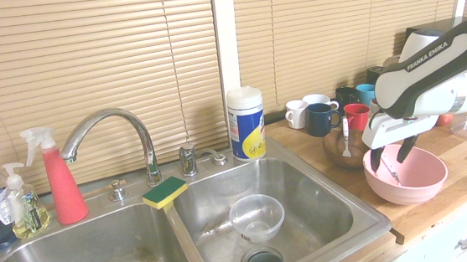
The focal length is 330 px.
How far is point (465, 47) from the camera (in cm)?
44.5
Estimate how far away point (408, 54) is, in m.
0.649
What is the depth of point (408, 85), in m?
0.540
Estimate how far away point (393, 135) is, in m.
0.738
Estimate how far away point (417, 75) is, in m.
0.522
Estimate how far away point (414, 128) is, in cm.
76.1
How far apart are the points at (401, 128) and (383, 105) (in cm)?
17.8
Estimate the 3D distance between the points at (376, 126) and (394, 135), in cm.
7.0
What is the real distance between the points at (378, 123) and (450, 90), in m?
0.166
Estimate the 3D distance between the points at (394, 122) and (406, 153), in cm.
15.0
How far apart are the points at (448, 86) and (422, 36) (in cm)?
12.0
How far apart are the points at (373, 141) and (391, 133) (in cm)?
4.8
